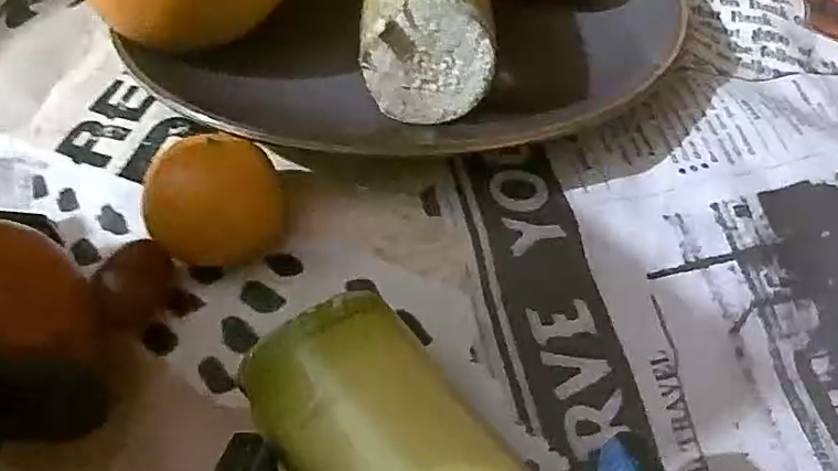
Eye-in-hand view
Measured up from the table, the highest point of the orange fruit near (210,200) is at 2.4 cm.
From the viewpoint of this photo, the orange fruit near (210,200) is 14.7 cm away.
